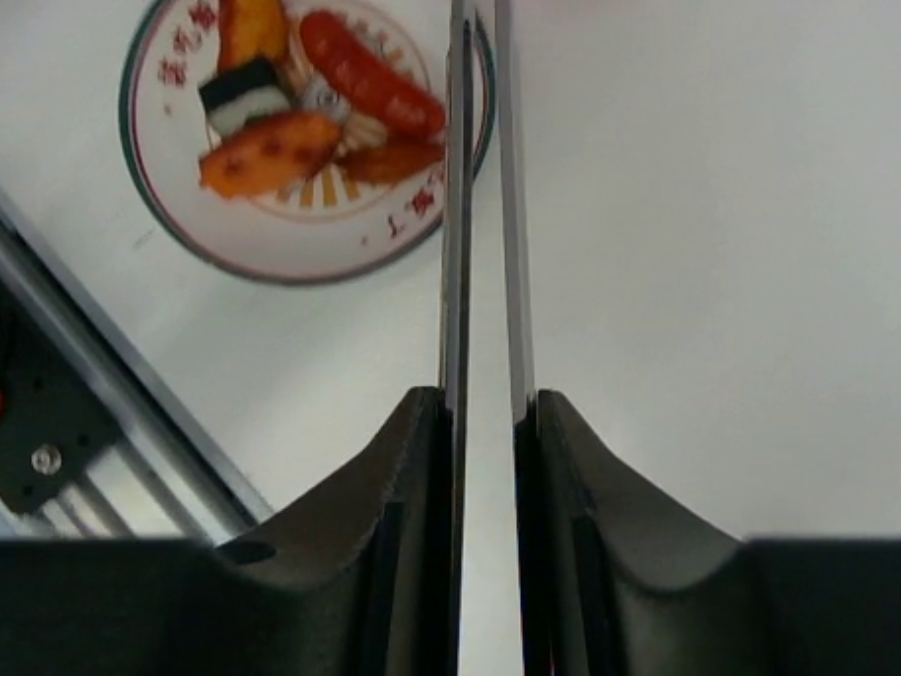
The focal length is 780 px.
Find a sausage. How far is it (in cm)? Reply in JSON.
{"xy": [377, 91], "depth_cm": 39.3}
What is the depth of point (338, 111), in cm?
41.6
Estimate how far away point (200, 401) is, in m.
0.412
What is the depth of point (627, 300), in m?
0.407
